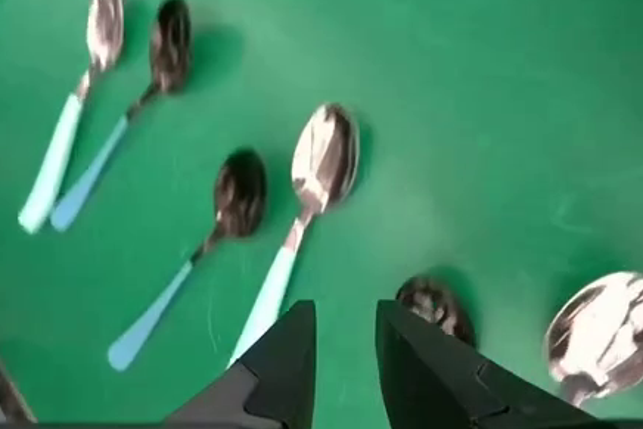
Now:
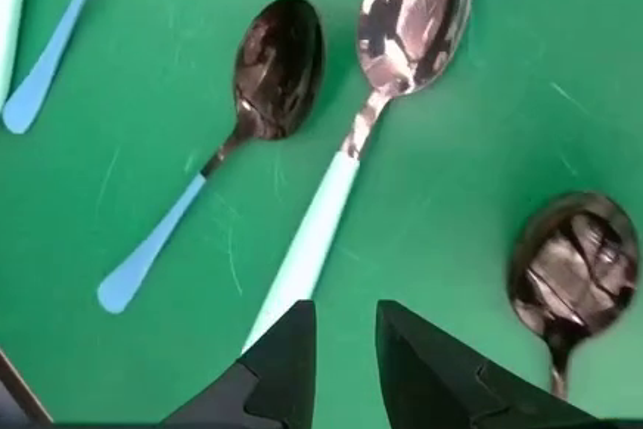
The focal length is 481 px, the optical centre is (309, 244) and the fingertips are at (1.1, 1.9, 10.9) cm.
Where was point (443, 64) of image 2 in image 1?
[345, 192]
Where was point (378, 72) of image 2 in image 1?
[305, 197]
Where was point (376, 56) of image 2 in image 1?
[304, 186]
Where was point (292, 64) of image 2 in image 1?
[247, 192]
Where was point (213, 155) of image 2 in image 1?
[199, 247]
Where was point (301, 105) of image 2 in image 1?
[254, 220]
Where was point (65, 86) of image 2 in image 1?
[97, 202]
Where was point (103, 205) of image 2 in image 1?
[117, 285]
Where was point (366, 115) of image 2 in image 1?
[301, 220]
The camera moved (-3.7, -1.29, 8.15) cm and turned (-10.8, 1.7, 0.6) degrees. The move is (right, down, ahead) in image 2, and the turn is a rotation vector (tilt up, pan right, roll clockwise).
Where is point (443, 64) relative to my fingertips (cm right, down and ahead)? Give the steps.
In image 1: (345, 192)
Lens distortion: small
Corrected for the turn = (345, 192) rotated by (10.8, -1.7, -0.6) degrees = (331, 97)
Disparity in x = 331 - 443 = -112 px
Pixels from centre = 331 - 309 = 22 px
Depth = (focal length × move right - pixels from centre × move ahead) / disparity = (481 × (-3.7) - 22 × 8.15) / (-112) = (-1779.7 - 179.3) / (-112) = -1959 / (-112) = 17.5 cm
Right of the camera = (x - centre x) × depth / focal length = (443 - 309) × 17.5 / 481 = 4.9 cm
Down from the camera = (y - centre y) × depth / focal length = (64 - 244) × 17.5 / 481 = -6.5 cm
From the fingertips = (right, down, depth) - fingertips = (4.9, -6.5, 17.5) - (1.1, 1.9, 10.9) = (3.8, -8.4, 6.6) cm
Between the fingers? no
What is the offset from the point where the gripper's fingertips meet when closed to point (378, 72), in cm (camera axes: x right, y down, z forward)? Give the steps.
In image 1: (305, 197)
Lens distortion: small
Corrected for the turn = (305, 197) rotated by (10.8, -1.7, -0.6) degrees = (289, 103)
Disparity in x = 289 - 378 = -89 px
Pixels from centre = 289 - 309 = -20 px
Depth = (focal length × move right - pixels from centre × move ahead) / disparity = (481 × (-3.7) - (-20) × 8.15) / (-89) = (-1779.7 - (-163)) / (-89) = -1616.7 / (-89) = 18.2 cm
Right of the camera = (x - centre x) × depth / focal length = (378 - 309) × 18.2 / 481 = 2.6 cm
Down from the camera = (y - centre y) × depth / focal length = (72 - 244) × 18.2 / 481 = -6.5 cm
From the fingertips = (right, down, depth) - fingertips = (2.6, -6.5, 18.2) - (1.1, 1.9, 10.9) = (1.5, -8.4, 7.3) cm
Between the fingers? no
